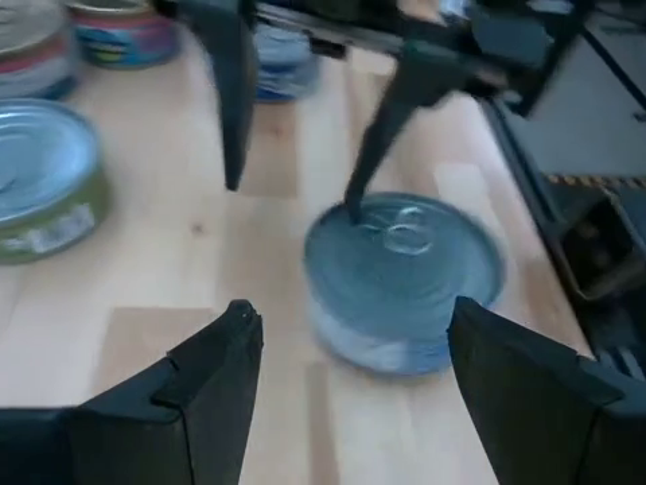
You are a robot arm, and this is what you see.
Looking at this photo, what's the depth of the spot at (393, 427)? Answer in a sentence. The distance between the lens and the spot at (393, 427) is 18.1 cm.
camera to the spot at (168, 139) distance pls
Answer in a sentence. The estimated depth of the spot at (168, 139) from the camera is 27.1 cm.
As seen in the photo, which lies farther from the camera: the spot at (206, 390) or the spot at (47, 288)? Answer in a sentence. Given the spot at (206, 390) and the spot at (47, 288), the farther one from the lens is the spot at (47, 288).
